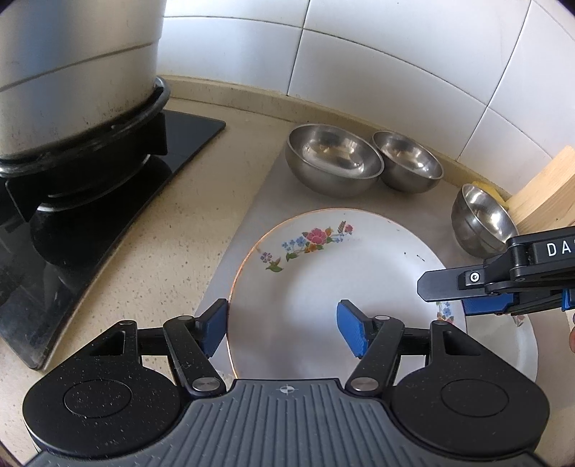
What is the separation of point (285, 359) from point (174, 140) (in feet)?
1.00

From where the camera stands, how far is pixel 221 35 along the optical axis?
12.90 inches

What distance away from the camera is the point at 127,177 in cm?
25.1

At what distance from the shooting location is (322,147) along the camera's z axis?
30.8 centimetres

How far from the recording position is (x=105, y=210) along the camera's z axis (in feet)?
0.74

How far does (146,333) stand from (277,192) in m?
0.23

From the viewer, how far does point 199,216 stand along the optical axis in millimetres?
252

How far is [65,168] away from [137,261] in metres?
0.12

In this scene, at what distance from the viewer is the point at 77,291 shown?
168 millimetres

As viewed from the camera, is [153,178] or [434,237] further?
[434,237]

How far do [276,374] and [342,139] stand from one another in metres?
0.28

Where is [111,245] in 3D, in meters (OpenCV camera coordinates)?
(-0.156, 0.000, 0.203)

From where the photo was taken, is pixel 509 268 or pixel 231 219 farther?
pixel 231 219

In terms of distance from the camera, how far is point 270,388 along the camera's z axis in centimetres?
6.2

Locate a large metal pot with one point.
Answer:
(72, 72)

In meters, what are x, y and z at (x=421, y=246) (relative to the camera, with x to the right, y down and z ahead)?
(0.097, 0.001, 0.179)

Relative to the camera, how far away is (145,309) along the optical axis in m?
0.18

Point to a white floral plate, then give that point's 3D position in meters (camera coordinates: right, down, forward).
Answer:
[341, 280], at (0.036, 0.023, 0.175)

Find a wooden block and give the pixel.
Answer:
[546, 194]

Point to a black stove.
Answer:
(107, 201)

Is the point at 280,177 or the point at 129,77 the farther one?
the point at 280,177
